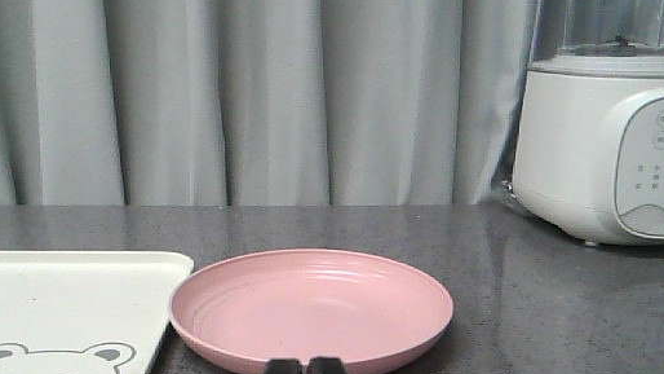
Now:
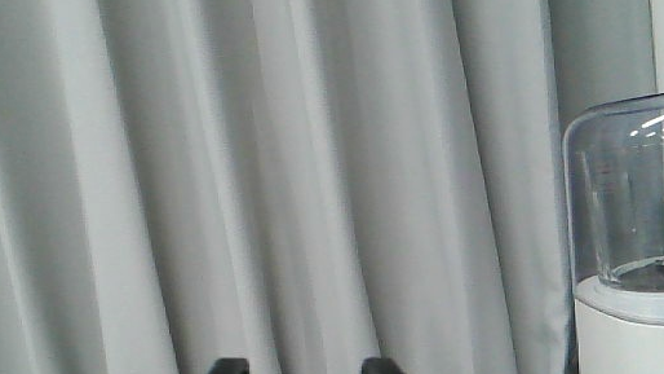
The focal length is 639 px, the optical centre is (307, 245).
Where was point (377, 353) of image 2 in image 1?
[322, 112]
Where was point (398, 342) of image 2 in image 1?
[344, 106]
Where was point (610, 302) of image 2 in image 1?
[563, 64]
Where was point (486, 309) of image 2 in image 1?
[438, 83]
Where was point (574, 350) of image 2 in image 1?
[513, 141]
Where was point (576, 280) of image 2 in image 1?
[533, 59]
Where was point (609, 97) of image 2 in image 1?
out of view
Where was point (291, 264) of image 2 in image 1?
[247, 2]
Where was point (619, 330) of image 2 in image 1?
[566, 89]
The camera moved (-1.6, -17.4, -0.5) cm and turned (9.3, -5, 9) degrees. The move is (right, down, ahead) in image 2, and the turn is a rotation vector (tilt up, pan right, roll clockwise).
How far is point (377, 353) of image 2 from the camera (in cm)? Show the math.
Match in image 1: (322, 112)
Lens distortion: small
With the camera's turn undone = (322, 112) rotated by (-9.3, 5, -9) degrees = (364, 212)
Shift in y = 212 - 353 = -141 px
Pixels from centre = 212 - 245 = -33 px
Depth = (focal length * move down - pixels from centre * move ahead) / shift = (639 * (-17.4) - (-33) * (-0.5)) / (-141) = (-11118.6 - 16.5) / (-141) = -11135.1 / (-141) = 79.0 cm
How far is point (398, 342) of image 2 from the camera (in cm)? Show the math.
Match in image 1: (344, 106)
Lens distortion: small
With the camera's turn undone = (344, 106) rotated by (-9.3, 5, -9) degrees = (385, 203)
Shift in y = 203 - 342 = -139 px
Pixels from centre = 203 - 245 = -42 px
Depth = (focal length * move down - pixels from centre * move ahead) / shift = (639 * (-17.4) - (-42) * (-0.5)) / (-139) = (-11118.6 - 21) / (-139) = -11139.6 / (-139) = 80.1 cm
